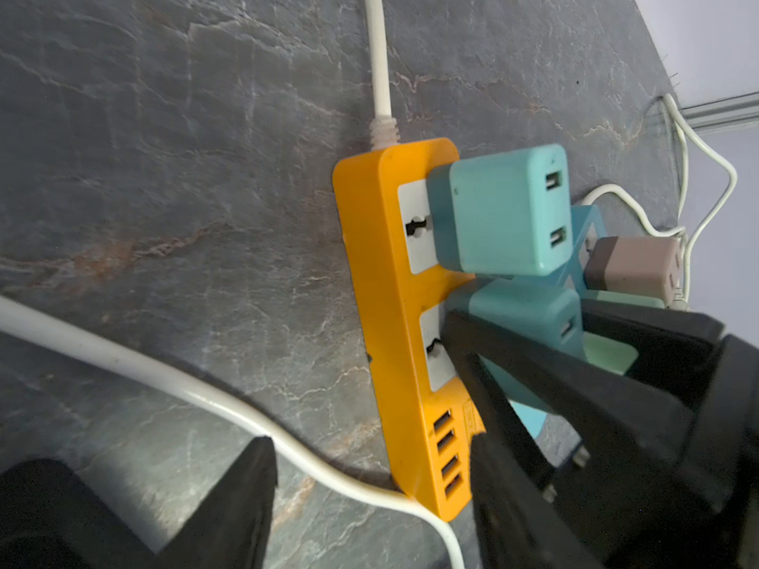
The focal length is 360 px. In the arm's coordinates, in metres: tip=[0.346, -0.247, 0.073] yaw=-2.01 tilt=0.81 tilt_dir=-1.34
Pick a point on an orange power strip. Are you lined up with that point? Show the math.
Orange power strip: at (432, 423)
Where the gripper would land, going straight down: (267, 394)
Offset right in the image: about 0.059 m
Offset up in the image: about -0.017 m
Image right, in the arm's axes = (cos(yaw), sin(yaw)) = (cos(-2.01), sin(-2.01)) = (-0.425, -0.905)
Image up, in the arm's axes = (-sin(yaw), cos(yaw)) = (0.905, -0.425)
Move = offset right * image right + offset up * image up = 0.059 * (-0.425, -0.905) + (-0.017) * (0.905, -0.425) = (-0.040, -0.046) m
New position = tip + move = (0.346, -0.247) + (-0.040, -0.046) = (0.306, -0.293) m
Distance to move = sqrt((-0.040)^2 + (-0.046)^2) = 0.061 m
Lined up (within 0.02 m)? 0.061 >= 0.02, so no
